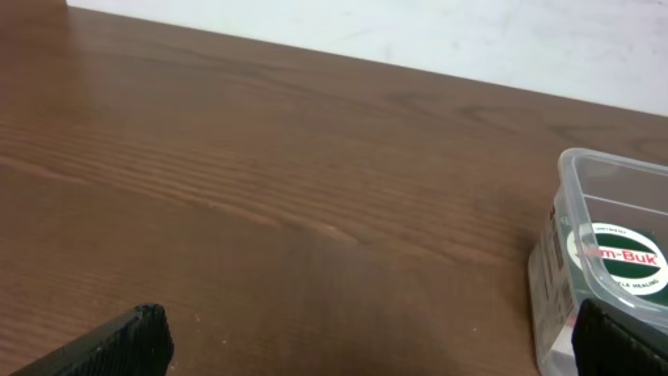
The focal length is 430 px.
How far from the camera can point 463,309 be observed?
292 mm

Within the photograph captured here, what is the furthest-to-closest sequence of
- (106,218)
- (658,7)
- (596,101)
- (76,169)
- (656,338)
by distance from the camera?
(596,101), (658,7), (76,169), (106,218), (656,338)

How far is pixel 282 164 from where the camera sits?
15.82 inches

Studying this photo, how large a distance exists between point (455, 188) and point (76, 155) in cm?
34.3

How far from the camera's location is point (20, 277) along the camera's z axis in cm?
29.0

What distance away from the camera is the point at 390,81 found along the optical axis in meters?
0.552

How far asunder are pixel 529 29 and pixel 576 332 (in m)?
0.524

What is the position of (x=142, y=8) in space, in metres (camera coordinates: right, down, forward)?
(-0.284, -0.267, 0.638)

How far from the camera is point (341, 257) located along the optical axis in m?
0.321

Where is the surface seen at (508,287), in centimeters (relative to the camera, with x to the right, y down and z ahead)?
(12.9, 7.3, 30.8)

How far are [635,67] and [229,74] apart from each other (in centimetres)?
51.8

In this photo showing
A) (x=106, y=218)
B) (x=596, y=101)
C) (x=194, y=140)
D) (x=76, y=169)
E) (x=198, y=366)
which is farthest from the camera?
(x=596, y=101)

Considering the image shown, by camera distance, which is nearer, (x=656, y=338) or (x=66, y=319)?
(x=656, y=338)

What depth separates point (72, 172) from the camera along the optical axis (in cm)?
37.3

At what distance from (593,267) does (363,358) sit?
0.140 m

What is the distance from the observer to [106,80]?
49.9 cm

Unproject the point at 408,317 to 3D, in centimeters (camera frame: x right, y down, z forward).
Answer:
(5.0, 8.7, 28.5)

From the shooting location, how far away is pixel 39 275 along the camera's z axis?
29.2 centimetres

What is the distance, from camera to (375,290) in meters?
0.300

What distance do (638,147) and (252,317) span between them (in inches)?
18.72

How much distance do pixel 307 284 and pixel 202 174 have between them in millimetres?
150

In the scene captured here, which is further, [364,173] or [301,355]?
[364,173]
